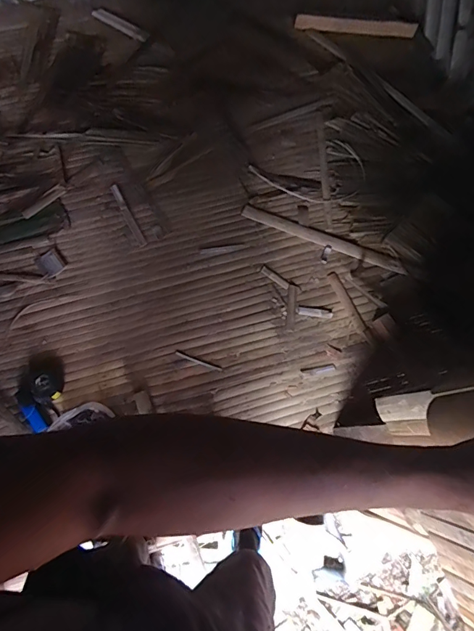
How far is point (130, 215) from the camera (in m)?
1.200
